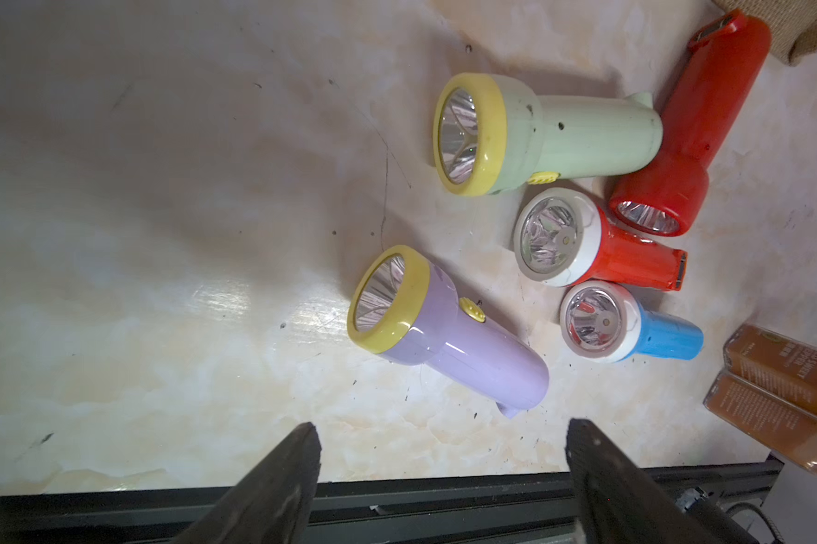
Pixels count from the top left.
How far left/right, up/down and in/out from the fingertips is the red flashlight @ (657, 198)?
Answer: 12.1 cm to the right; 4.2 cm up; 10.9 cm forward
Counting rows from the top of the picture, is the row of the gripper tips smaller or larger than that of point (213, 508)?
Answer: smaller
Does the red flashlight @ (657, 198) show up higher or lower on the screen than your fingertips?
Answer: higher
